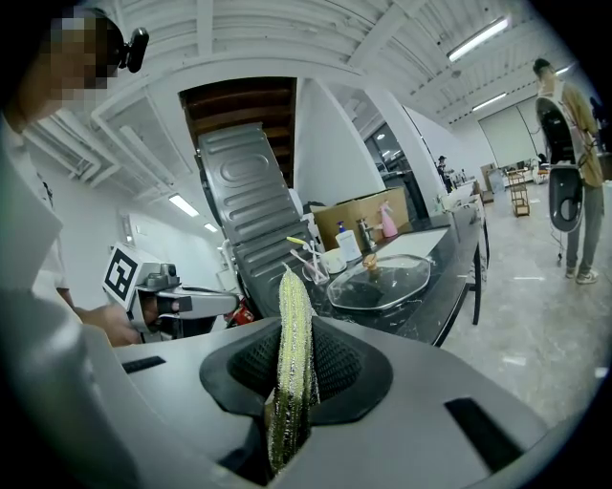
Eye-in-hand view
straight-line distance the spot at pixel <365, 185> to the lid seen at <380, 284>	123.8 cm
deeper of the lid seen at <380, 284> and the spot at pixel <333, 231>	The spot at pixel <333, 231>
estimated depth of the spot at pixel <365, 185>	130.0 cm
the spot at pixel <293, 252> camera distance	59.7 cm
3D dist the spot at pixel <431, 296> to the spot at pixel <201, 201>	370.7 cm
proximity winner the spot at pixel <253, 253> vs the spot at pixel <431, 296>	The spot at pixel <431, 296>
farther from viewpoint the spot at pixel <376, 136> vs the spot at pixel <201, 201>	The spot at pixel <376, 136>
